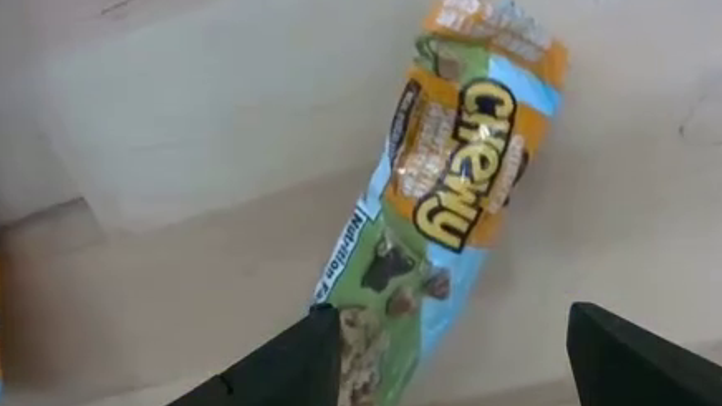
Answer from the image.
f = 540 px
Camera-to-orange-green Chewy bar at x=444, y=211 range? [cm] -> Approx. 11 centimetres.
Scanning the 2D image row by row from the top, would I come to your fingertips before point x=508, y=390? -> Yes.
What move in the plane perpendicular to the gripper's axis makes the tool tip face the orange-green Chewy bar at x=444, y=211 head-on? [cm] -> Left 0 centimetres, up 2 centimetres.
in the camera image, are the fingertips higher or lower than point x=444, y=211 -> Lower.
